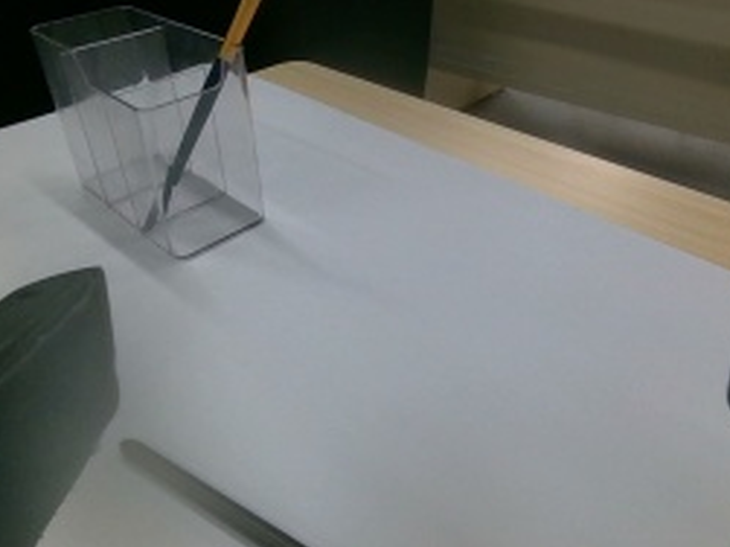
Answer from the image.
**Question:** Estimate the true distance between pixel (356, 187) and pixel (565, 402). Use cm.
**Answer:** ~19.0 centimetres

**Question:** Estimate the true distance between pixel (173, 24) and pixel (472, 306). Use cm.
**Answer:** ~22.1 centimetres

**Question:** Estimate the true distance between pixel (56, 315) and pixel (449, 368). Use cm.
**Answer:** ~21.0 centimetres

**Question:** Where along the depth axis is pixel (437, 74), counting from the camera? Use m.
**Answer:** ~1.729 metres

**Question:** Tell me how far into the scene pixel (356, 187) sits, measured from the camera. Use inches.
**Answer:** ~15.1 inches

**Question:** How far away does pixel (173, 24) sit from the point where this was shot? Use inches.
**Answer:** ~13.4 inches

